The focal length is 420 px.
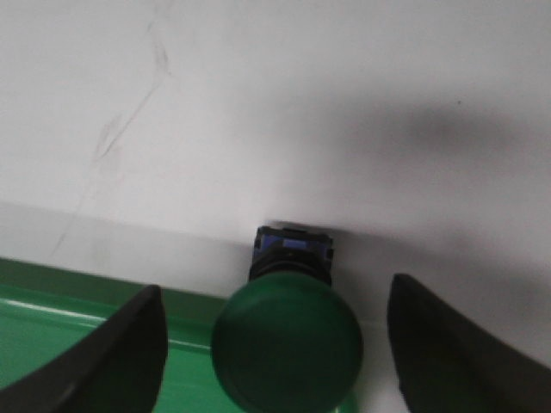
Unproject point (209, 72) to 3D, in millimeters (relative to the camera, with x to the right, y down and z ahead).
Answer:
(-27, -52, 179)

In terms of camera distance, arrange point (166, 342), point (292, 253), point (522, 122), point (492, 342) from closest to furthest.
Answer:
point (492, 342), point (166, 342), point (292, 253), point (522, 122)

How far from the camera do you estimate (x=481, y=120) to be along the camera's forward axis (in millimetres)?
176

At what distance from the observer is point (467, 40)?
0.570 ft

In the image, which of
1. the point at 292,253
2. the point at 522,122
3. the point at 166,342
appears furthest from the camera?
the point at 522,122

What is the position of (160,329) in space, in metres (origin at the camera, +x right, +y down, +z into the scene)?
(-0.027, 0.032, 0.103)

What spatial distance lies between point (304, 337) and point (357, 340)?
0.01 metres

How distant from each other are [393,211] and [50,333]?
0.16 m

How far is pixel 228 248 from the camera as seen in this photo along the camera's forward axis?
18.3cm

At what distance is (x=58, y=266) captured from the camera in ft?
0.61

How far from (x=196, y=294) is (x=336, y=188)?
76mm

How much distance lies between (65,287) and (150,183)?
0.06 m

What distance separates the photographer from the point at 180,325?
159 millimetres

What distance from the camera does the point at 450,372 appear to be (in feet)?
0.26

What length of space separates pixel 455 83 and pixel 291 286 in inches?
4.72

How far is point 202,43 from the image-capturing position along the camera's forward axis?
7.00 inches

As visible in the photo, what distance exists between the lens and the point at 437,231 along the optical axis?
0.18 metres

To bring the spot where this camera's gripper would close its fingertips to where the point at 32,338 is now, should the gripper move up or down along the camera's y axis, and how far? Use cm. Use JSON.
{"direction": "down", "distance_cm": 3.1}

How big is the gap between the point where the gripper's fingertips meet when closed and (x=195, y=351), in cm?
7.6

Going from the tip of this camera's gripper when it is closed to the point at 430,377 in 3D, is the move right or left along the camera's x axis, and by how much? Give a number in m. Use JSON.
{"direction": "right", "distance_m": 0.029}

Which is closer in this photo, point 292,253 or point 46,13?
point 292,253

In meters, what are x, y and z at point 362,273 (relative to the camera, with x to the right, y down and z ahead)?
(0.039, 0.033, 0.184)

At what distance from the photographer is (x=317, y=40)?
6.92 inches

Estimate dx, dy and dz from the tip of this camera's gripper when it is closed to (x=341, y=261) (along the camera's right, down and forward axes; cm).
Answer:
(2.7, -0.4, 6.7)

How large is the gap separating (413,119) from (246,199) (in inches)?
3.06

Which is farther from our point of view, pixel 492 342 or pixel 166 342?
pixel 166 342

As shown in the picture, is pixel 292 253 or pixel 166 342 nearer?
pixel 166 342
